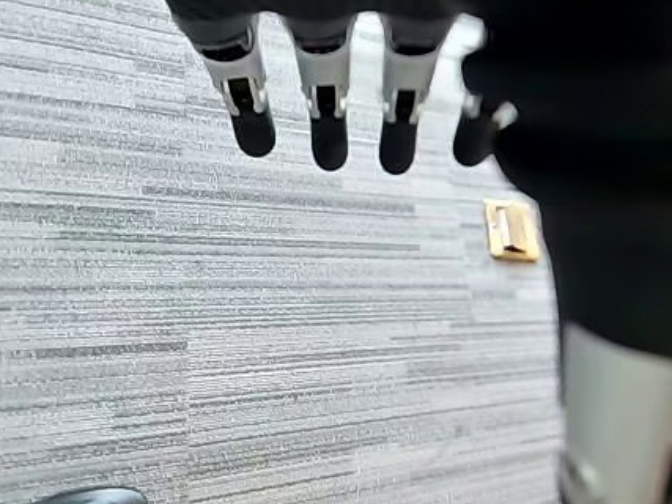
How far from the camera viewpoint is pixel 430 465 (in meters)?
0.73

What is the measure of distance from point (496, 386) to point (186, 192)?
1.873ft

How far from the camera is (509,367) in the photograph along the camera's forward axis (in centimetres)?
82.0

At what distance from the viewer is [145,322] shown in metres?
0.65

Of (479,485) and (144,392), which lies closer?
(144,392)

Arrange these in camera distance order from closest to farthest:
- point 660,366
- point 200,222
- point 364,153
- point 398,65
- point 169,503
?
point 660,366 → point 398,65 → point 169,503 → point 200,222 → point 364,153

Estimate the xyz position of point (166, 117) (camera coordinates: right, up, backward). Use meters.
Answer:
(-0.233, 0.189, -0.723)

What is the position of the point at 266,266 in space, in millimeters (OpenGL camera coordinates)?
(-96, -21, -718)

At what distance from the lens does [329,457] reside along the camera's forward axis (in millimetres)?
682

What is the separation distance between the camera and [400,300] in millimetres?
778

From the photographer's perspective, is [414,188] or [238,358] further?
[414,188]

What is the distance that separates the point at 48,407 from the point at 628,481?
0.64m

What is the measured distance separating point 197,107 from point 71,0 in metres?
0.21

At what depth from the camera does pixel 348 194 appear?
79.1 centimetres

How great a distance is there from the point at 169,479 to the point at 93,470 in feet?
0.26

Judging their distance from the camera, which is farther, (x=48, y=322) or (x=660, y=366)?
(x=48, y=322)

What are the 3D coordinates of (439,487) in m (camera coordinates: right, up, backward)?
(0.155, -0.350, -0.724)

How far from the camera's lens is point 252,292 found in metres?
0.70

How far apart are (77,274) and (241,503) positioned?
34.1cm

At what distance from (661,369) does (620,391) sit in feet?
0.03

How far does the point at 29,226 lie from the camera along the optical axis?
636 mm

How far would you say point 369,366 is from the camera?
732 millimetres

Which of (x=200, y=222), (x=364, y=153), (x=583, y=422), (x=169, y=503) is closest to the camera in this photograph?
(x=583, y=422)
